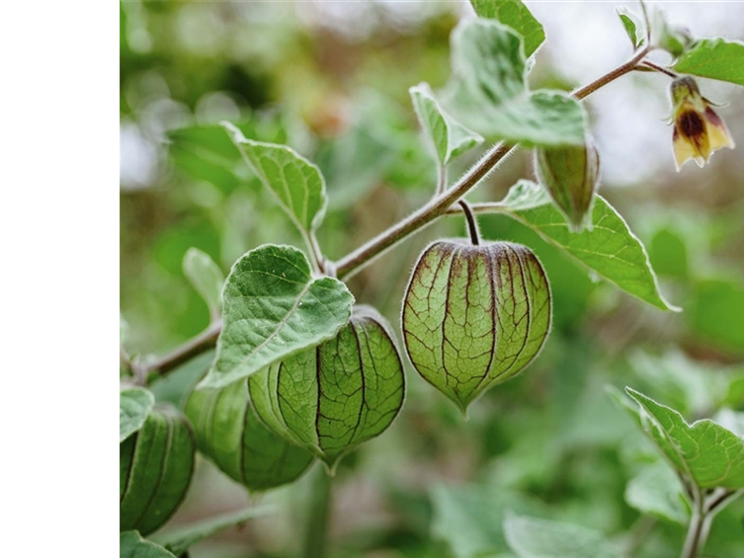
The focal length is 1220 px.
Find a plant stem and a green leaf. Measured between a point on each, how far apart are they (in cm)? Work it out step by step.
Plant stem: pixel (384, 236), depth ≈ 27.9 cm
Green leaf: pixel (591, 243), depth ≈ 27.8 cm
Offset in the image plane ≈ 4.7 cm
Depth offset = 27.9 - 27.8 = 0.1 cm
Straight-line distance = √(offset in the image plane² + depth offset²) = √(4.7² + 0.1²) = 4.7 cm
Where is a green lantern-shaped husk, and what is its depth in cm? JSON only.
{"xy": [474, 316], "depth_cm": 26.0}
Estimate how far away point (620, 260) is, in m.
0.277
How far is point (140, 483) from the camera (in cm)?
29.6
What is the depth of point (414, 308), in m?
0.265
